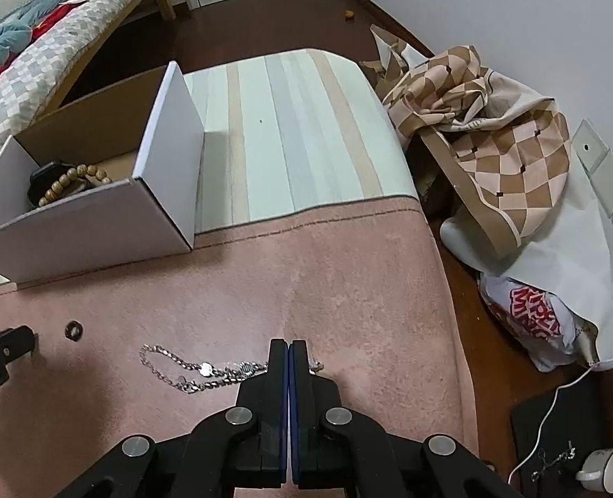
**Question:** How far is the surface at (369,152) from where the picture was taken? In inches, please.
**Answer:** 8.7 in

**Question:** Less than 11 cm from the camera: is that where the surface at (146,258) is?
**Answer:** no

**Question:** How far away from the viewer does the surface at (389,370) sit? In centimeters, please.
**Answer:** 15.2 cm

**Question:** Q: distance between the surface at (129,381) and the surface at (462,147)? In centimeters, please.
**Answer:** 65.4 cm

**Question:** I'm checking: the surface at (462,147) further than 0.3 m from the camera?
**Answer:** yes

